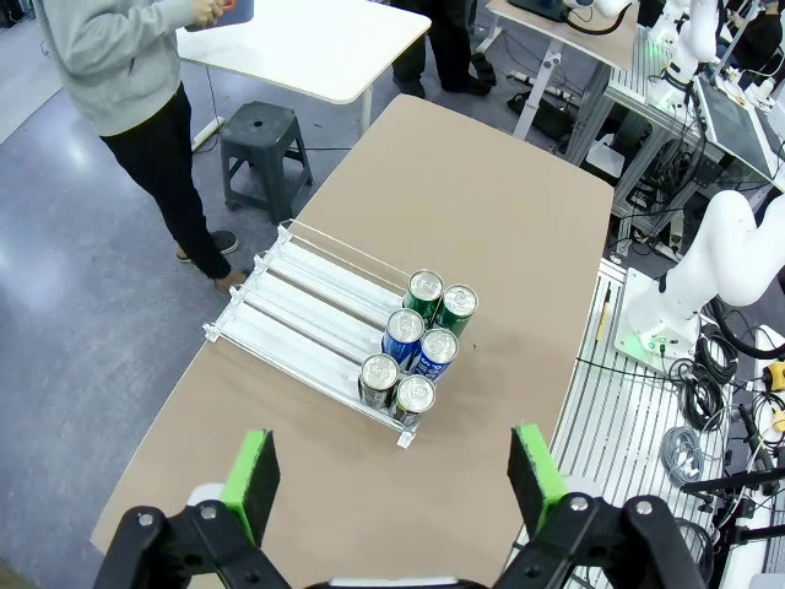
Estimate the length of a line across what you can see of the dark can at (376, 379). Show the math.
Actual size ~ 4.7 cm
Endpoints: (360, 375), (394, 385)
Apparent size = sqrt((394 - 360)**2 + (385 - 375)**2) = 35 px
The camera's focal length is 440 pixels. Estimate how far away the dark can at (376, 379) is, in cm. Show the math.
Depth = focal length * actual size / apparent size = 440 * 4.7 / 35 = 59.1 cm
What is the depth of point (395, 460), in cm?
65.3
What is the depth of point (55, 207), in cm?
180.2
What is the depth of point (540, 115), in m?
2.45
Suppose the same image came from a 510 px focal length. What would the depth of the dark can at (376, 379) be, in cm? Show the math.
Depth = focal length * actual size / apparent size = 510 * 4.7 / 35 = 68.5 cm
